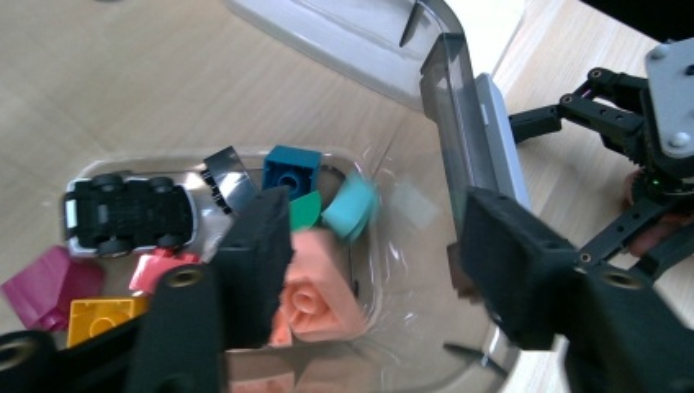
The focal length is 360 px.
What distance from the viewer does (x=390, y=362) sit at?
21.2cm

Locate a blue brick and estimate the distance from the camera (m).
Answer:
(292, 169), 0.217 m

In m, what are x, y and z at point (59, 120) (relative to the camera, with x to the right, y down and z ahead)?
(-0.203, -0.054, 0.250)

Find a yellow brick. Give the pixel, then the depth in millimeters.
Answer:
(100, 316), 184 millimeters

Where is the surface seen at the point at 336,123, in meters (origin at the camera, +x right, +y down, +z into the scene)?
(-0.006, -0.054, 0.267)

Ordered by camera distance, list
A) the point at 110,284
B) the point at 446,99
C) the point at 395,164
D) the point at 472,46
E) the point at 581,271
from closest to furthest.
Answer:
1. the point at 581,271
2. the point at 446,99
3. the point at 110,284
4. the point at 395,164
5. the point at 472,46

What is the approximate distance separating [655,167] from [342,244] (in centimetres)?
17.6

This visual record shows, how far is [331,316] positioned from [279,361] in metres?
0.043

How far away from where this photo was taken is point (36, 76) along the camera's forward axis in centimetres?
26.1

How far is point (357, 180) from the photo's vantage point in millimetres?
246

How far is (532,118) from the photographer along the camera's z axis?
0.245m

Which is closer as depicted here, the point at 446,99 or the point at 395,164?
the point at 446,99

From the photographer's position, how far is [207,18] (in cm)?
29.1

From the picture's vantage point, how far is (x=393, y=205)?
0.248 m

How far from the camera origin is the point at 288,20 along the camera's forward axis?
0.287 meters

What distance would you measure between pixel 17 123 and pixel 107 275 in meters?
0.136

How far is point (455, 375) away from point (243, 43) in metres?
0.278

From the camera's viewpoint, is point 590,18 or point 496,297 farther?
point 590,18

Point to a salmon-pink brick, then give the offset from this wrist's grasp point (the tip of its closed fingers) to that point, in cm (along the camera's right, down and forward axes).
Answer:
(321, 287), offset (-2.4, 4.4, 8.2)

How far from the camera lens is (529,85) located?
293 millimetres
